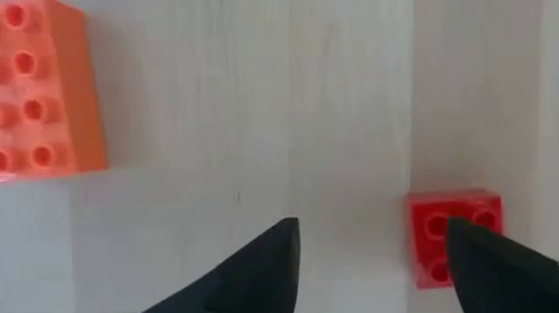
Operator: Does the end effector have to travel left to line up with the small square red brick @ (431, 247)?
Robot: no
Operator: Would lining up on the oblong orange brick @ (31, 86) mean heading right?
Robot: no
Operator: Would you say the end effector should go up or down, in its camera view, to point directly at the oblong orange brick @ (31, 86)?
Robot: up
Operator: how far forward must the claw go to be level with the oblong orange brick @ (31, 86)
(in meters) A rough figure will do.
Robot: 0.04 metres
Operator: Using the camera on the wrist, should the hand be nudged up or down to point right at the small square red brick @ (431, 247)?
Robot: down
